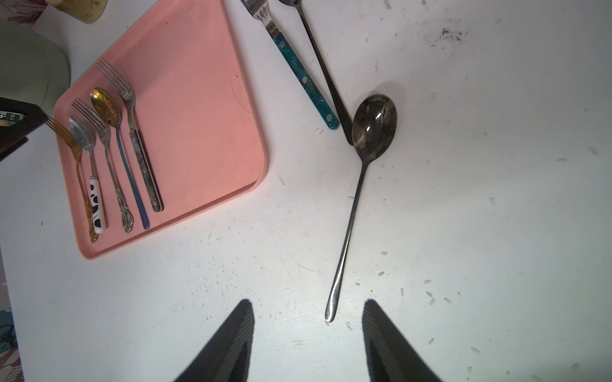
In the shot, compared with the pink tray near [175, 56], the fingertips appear lower.
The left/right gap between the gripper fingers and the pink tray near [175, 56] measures 18.1 cm left.
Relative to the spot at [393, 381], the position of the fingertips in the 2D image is higher.
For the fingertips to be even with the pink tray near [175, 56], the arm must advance 27.1 cm.
